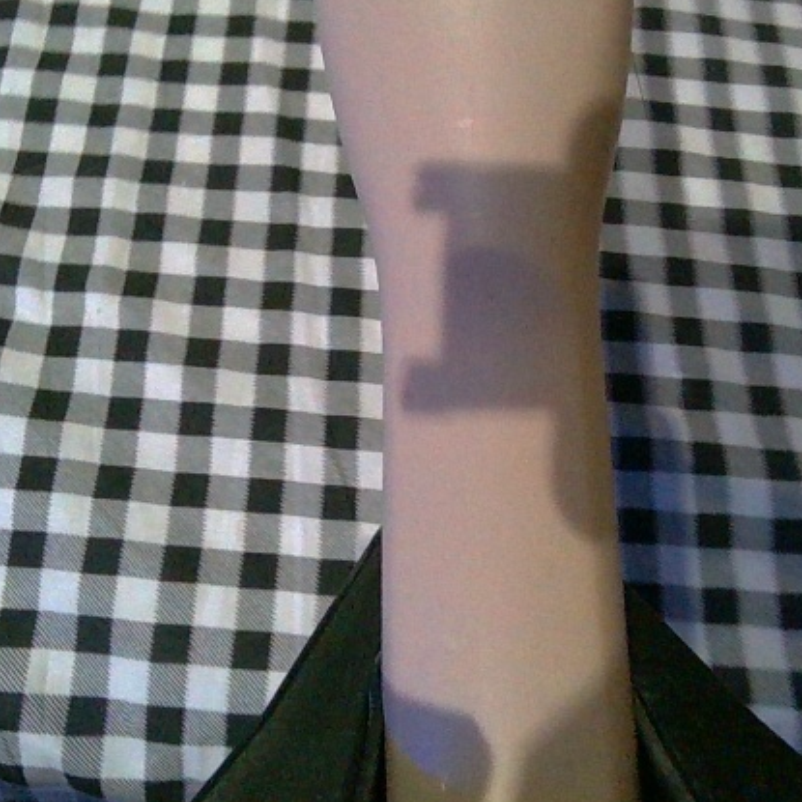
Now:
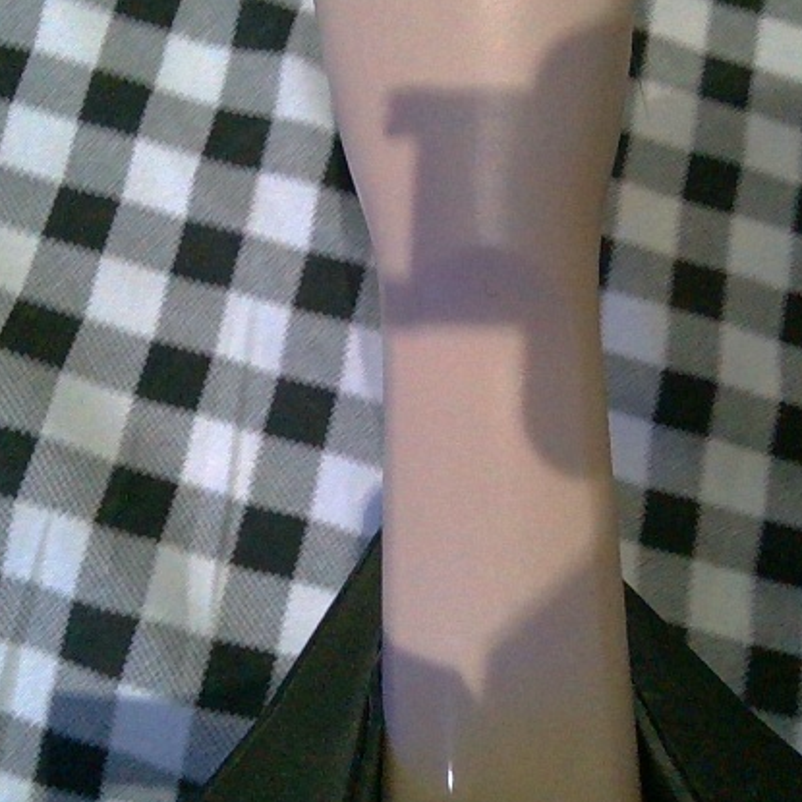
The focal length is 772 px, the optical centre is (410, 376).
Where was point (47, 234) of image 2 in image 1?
out of view
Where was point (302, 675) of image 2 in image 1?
on the gripper
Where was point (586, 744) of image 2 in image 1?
on the gripper
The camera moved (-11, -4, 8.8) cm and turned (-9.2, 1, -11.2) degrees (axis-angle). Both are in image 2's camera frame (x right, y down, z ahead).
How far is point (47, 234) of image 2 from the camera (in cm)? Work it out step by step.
Same point in image 1: out of view, so can't triangulate
Estimated depth ≈ 12.8 cm
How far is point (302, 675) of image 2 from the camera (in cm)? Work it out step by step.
Same point in image 1: it moves with the camera, so can't triangulate
Estimated depth ≈ 7.2 cm
